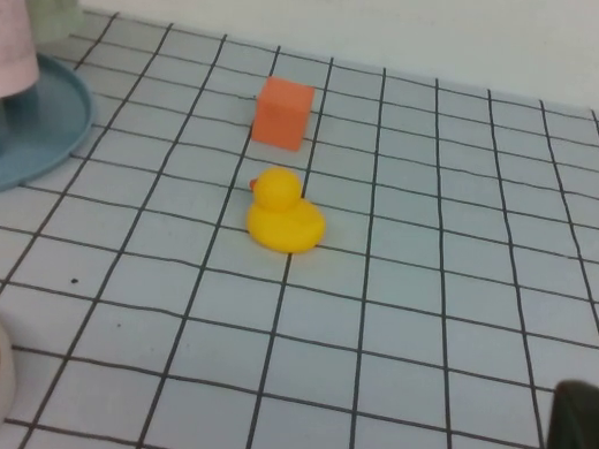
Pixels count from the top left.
Input: Checking: how far is the point at (122, 283) from my camera right now in cm?
Output: Looks like 36.2 cm.
Input: Could you estimate how far the point at (494, 280) is from the camera in cm?
Output: Around 41.0 cm.
Input: The point at (253, 360) — depth in cm?
Output: Somewhere near 33.8 cm.
Input: Please identify which of the point at (173, 210) and the point at (12, 418) is nearest the camera.
Output: The closer one is the point at (12, 418).
Input: closest to cam between the point at (409, 75) and the point at (180, 426)?
Output: Pretty sure it's the point at (180, 426).
